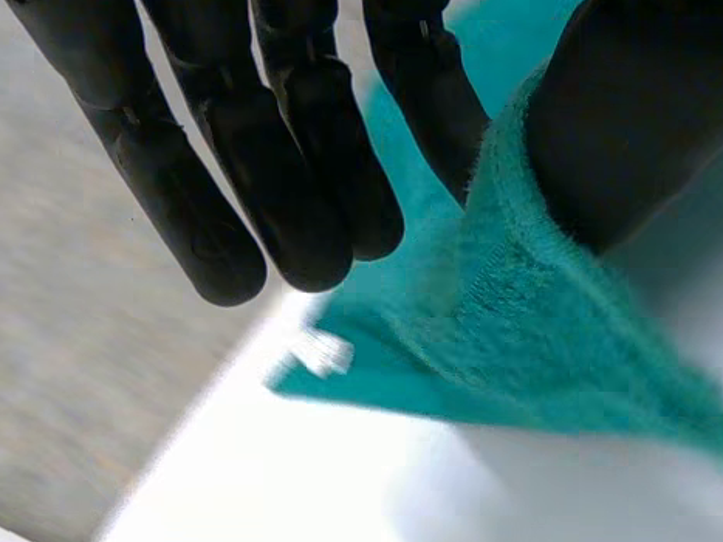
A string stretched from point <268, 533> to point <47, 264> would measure 33.8 centimeters.
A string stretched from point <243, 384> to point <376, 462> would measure 25.9 centimeters.
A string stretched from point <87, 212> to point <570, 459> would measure 47.4 centimeters.
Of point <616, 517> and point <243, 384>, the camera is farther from point <243, 384>.
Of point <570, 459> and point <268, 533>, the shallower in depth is point <570, 459>.
